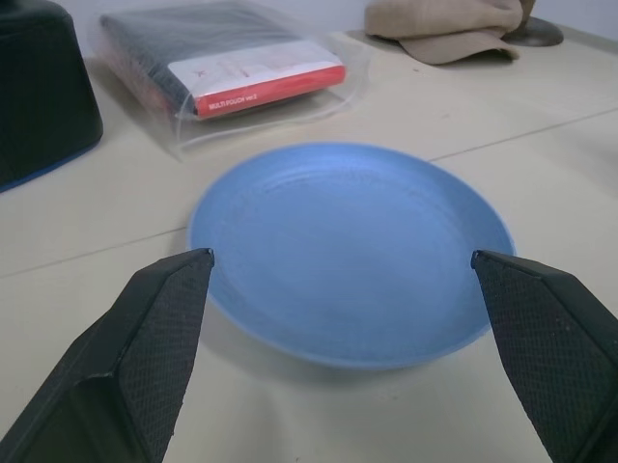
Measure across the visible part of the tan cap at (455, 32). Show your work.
Actual span ≈ 20.4 cm
Opposite edges: (366, 32), (506, 32)
Apparent span = 506 − 366 = 140 px
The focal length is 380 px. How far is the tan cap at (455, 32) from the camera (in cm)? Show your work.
Distance from the camera = focal length × actual span ÷ apparent span = 380 × 20.4 ÷ 140 = 55.4 cm
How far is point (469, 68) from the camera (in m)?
0.53
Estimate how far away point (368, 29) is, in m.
0.60
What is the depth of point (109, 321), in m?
0.07
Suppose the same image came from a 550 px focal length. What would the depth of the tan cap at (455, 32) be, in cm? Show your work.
Distance from the camera = focal length × actual span ÷ apparent span = 550 × 20.4 ÷ 140 = 80.1 cm
